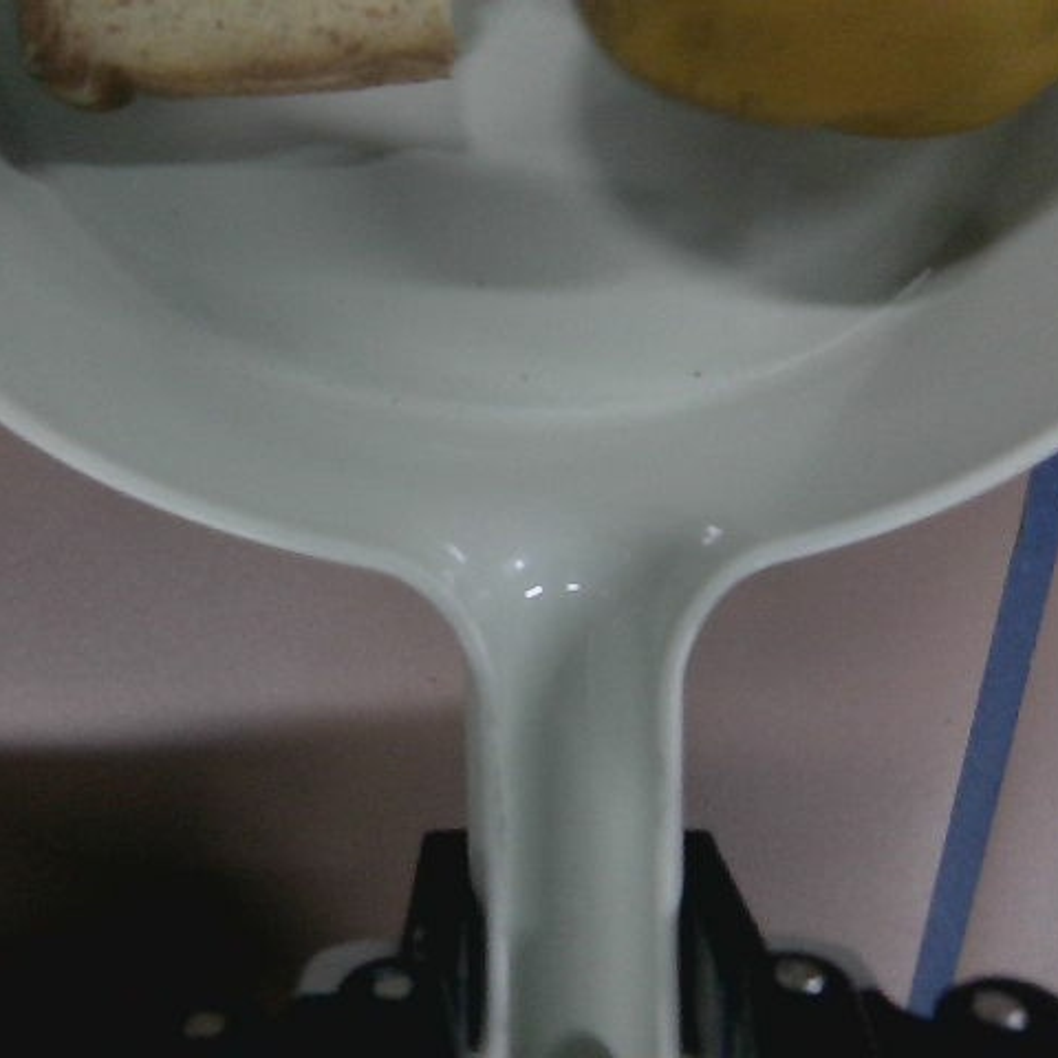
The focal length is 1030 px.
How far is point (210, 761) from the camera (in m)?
0.215
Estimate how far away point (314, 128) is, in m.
0.175
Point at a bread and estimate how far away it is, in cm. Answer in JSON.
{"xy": [100, 54], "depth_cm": 14.8}
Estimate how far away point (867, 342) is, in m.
0.184
